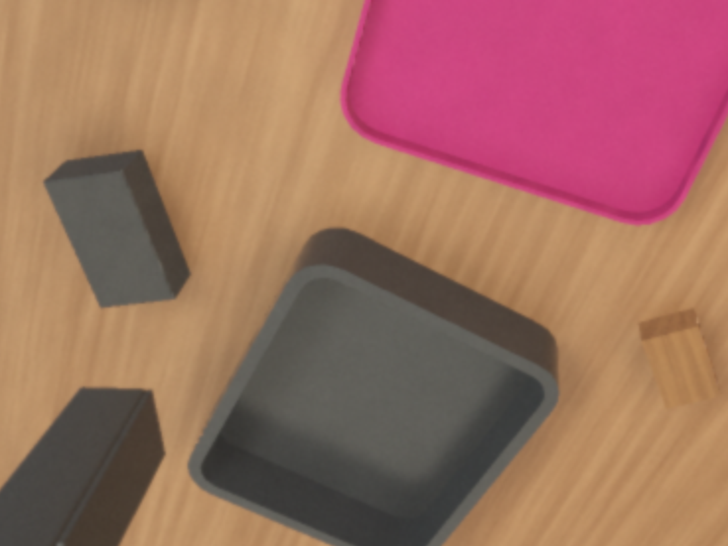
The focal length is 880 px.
Of the tray at (563, 8) and the spot at (417, 462), the one farther from the camera is the spot at (417, 462).
The distance separating the tray at (563, 8) and the box at (119, 227) is roughly 23.1 cm.
The camera sees the spot at (64, 158) at a depth of 45.0 cm.
The box at (119, 227) sits 43.7 cm from the camera.
The distance from the camera to the spot at (628, 205) is 40.6 cm.
The estimated distance from the spot at (417, 462) to the spot at (628, 205) is 20.3 cm.
Looking through the camera, the spot at (188, 22) is about 39.9 cm away.
